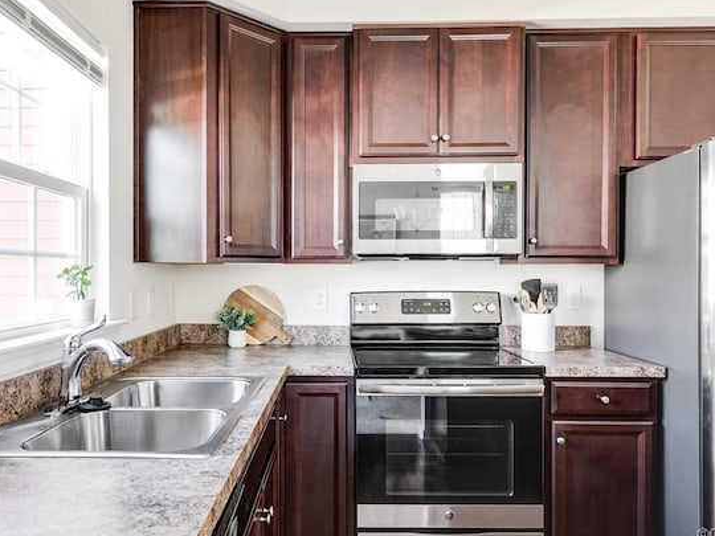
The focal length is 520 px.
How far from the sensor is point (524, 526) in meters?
2.03

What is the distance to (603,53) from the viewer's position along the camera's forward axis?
2.29m

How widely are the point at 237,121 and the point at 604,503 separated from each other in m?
2.13

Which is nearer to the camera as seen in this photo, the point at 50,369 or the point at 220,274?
the point at 50,369

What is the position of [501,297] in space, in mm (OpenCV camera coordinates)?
(717, 146, 2605)

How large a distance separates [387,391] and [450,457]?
36 centimetres

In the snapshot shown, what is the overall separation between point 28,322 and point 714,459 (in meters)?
2.22

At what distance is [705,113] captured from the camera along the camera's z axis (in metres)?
2.26

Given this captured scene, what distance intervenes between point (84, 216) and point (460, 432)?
160 cm

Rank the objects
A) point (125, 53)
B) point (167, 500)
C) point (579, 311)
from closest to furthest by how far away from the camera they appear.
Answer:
point (167, 500) → point (125, 53) → point (579, 311)

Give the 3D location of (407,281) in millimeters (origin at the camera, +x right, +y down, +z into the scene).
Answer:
(251, 67, 2635)

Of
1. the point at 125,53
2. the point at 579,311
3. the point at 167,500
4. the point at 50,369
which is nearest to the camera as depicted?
the point at 167,500

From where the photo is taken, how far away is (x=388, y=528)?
2022 millimetres

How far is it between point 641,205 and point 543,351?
74cm

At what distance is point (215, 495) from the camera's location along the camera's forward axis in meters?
0.87

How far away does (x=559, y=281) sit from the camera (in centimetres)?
262

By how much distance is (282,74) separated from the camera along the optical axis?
7.62 feet

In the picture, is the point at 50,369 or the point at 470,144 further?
the point at 470,144

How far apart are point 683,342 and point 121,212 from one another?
2134 millimetres

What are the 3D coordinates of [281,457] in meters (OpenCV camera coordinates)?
(-0.29, 0.72, 1.99)

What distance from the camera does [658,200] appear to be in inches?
79.8

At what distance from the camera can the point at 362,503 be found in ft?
6.65

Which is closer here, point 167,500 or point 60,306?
point 167,500
